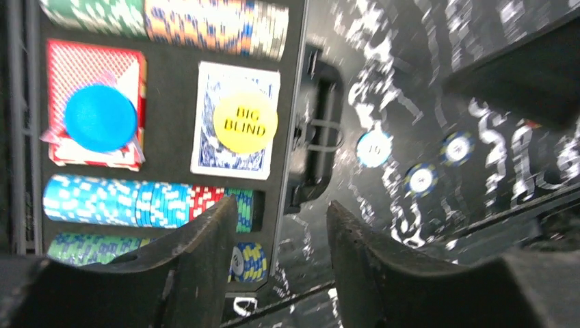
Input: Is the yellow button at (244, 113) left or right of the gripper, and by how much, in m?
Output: My estimate is 0.029 metres to the left.
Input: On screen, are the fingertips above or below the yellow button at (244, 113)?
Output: The fingertips appear below the yellow button at (244, 113) in the photo.
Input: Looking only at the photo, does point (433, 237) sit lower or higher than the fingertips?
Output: In the photo, point (433, 237) appears lower than the fingertips.
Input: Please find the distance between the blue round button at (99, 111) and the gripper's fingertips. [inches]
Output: Roughly 6.2 inches.
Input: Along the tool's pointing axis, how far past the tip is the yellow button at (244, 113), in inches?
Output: Looks like 3.9 inches.
